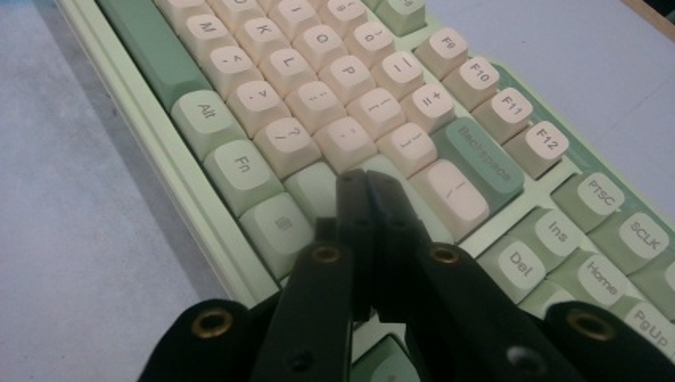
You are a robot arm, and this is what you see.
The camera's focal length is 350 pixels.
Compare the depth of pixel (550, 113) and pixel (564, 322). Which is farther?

pixel (550, 113)

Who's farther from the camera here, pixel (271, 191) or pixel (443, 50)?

pixel (443, 50)

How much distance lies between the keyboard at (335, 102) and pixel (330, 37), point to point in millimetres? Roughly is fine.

about 34 mm

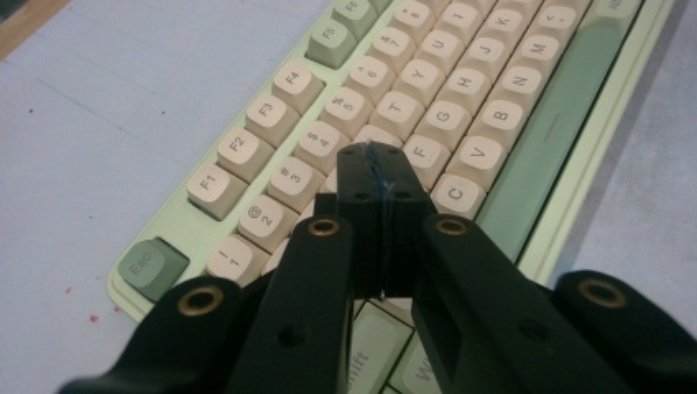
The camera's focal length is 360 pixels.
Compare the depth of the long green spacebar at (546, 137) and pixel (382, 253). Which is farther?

the long green spacebar at (546, 137)

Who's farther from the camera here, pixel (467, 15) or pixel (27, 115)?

pixel (27, 115)

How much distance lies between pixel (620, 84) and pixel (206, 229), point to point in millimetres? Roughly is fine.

about 176 mm

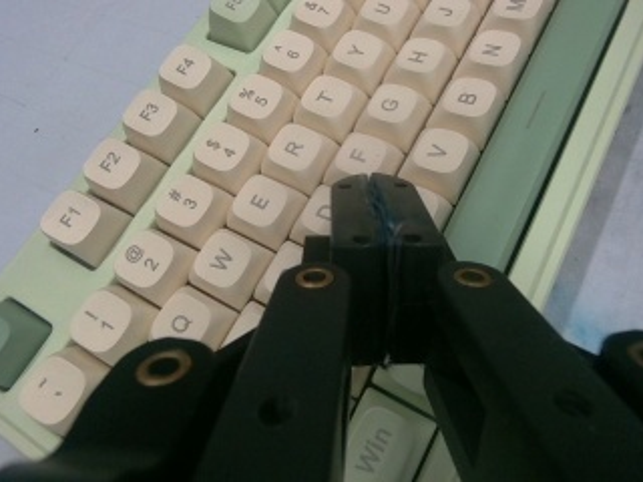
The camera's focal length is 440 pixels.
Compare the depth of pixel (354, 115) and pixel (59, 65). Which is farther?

pixel (59, 65)

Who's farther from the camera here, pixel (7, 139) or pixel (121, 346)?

pixel (7, 139)

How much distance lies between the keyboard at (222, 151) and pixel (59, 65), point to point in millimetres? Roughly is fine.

about 149 mm

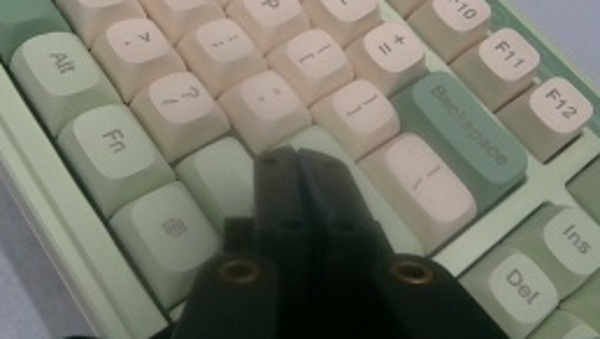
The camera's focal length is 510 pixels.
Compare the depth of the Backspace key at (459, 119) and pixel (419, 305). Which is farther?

the Backspace key at (459, 119)

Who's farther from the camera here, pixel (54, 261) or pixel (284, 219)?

pixel (54, 261)

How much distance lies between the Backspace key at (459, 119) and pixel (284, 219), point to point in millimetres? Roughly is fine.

about 69 mm

